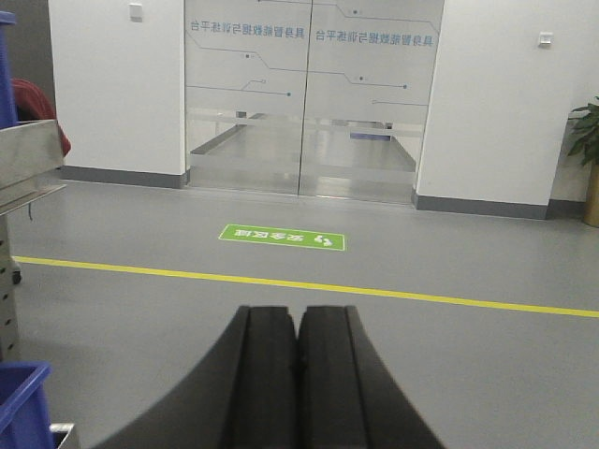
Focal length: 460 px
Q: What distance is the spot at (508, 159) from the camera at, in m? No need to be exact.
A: 3.49 m
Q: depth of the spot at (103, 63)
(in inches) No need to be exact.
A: 140 in
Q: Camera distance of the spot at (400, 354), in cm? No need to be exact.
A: 176 cm
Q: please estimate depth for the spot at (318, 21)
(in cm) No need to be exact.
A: 340 cm
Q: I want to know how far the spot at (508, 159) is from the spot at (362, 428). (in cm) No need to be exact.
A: 380 cm
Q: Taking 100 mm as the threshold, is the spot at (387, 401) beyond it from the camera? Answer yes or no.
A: no
